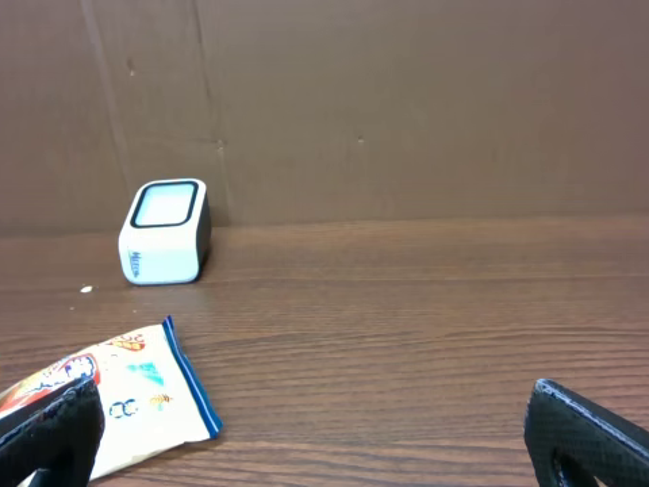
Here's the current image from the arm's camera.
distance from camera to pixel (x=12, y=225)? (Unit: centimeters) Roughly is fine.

67 centimeters

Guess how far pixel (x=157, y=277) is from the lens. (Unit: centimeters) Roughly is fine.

50 centimeters

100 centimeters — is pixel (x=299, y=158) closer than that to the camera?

Yes

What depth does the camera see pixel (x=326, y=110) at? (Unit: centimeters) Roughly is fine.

58 centimeters

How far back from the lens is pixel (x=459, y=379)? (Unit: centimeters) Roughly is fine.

35 centimeters

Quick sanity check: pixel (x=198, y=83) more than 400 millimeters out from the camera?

Yes

